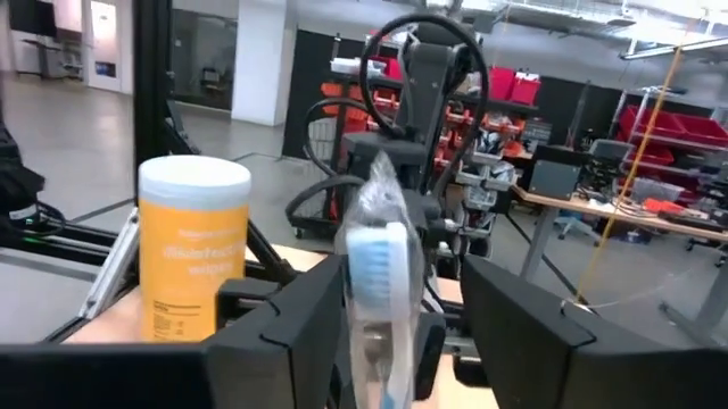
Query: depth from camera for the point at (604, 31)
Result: 408.8 cm
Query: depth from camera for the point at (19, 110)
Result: 449.7 cm
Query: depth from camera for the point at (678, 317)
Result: 245.3 cm
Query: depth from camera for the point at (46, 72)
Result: 506.0 cm
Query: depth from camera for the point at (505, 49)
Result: 440.3 cm
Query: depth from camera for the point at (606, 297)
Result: 267.6 cm
